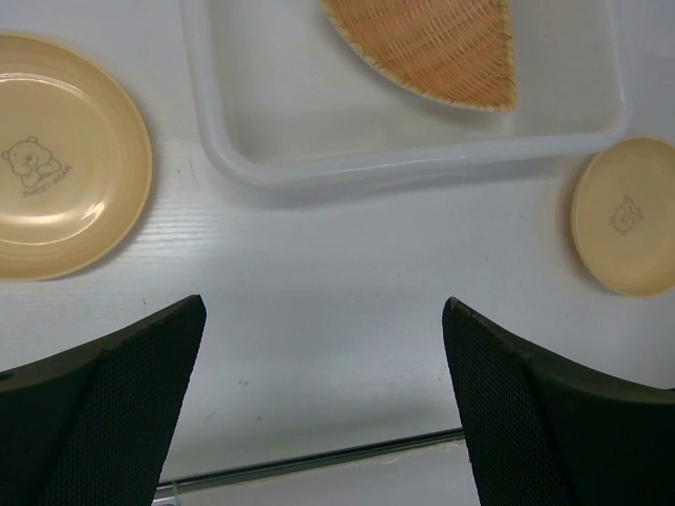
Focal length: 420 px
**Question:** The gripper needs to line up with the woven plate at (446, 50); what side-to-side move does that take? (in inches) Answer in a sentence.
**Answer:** To line the gripper up with the woven plate at (446, 50), it needs to move 4.6 in to the right.

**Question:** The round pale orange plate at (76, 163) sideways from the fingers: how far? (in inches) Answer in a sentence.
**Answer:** In the left-right direction, the round pale orange plate at (76, 163) is displaced from the claw by 8.8 in to the left.

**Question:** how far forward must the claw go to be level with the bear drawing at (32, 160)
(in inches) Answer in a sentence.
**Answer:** Along the gripper's pointing direction, the bear drawing at (32, 160) lies ahead of the fingertips by 7.9 in.

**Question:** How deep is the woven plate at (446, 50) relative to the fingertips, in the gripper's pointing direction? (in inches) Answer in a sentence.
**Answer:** The approach-axis offset between the TCP and the woven plate at (446, 50) is 14.3 in.

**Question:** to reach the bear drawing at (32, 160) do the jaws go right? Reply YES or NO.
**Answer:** NO

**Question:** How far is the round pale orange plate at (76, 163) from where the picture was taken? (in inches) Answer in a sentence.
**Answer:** Looking through the camera, the round pale orange plate at (76, 163) is about 14.2 in away.

